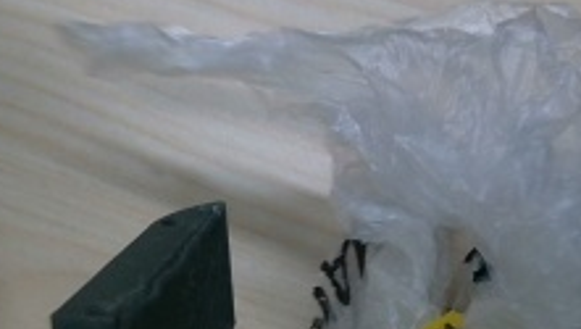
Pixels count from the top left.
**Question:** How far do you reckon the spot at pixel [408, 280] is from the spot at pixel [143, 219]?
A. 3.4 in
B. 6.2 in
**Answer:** A.

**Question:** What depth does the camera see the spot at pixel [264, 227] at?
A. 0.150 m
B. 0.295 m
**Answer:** A.

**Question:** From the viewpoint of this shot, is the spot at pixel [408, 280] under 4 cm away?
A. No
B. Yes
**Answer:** A.

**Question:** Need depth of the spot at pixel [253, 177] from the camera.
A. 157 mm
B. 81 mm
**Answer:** A.

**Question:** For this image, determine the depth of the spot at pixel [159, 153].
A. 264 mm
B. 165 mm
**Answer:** B.

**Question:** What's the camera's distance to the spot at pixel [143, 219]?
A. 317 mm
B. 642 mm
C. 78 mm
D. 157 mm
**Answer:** D.

